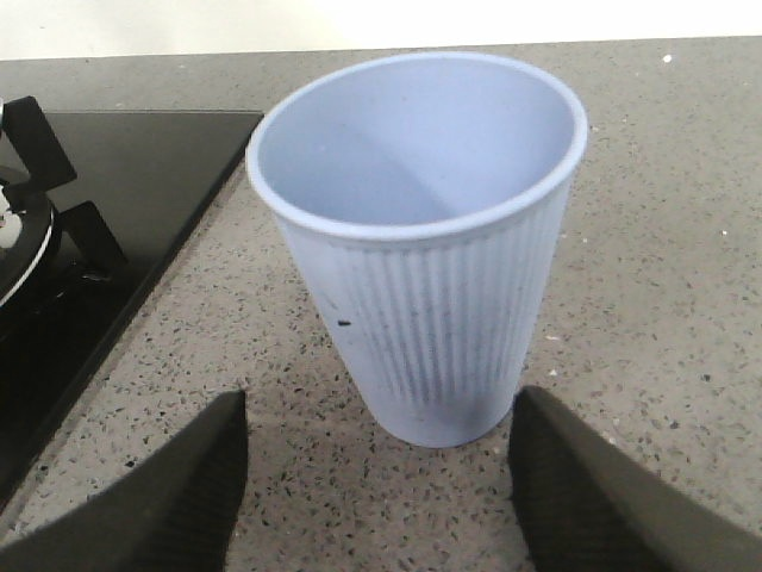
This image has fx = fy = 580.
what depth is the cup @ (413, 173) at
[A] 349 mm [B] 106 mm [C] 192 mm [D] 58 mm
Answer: [C]
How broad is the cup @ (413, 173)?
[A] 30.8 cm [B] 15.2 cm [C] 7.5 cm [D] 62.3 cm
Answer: [C]
